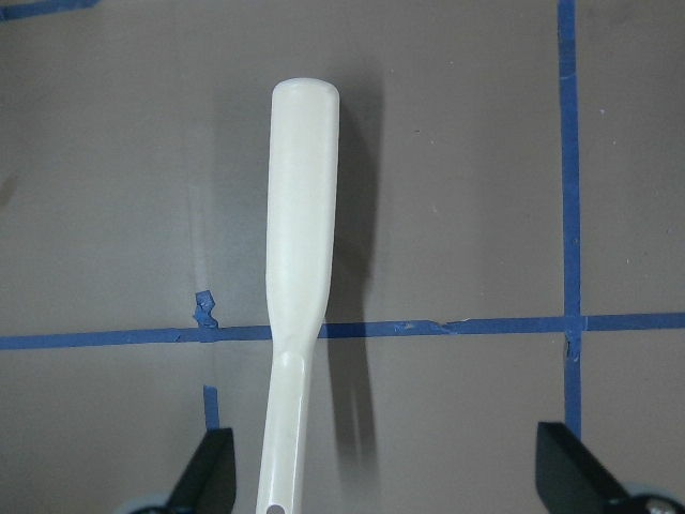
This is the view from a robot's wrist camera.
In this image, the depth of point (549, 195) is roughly 313 millimeters.
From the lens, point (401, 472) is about 341 millimeters away.
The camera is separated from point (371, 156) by 325 millimeters.
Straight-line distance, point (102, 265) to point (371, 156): 206 millimeters.
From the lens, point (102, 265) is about 355 millimeters away.
